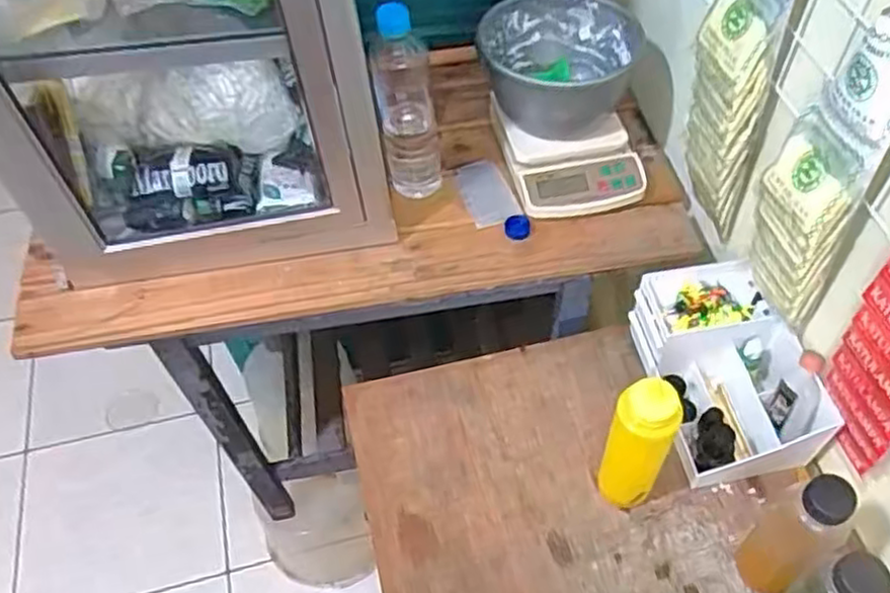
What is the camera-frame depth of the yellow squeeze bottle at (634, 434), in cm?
70.6
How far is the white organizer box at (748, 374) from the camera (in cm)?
80.7
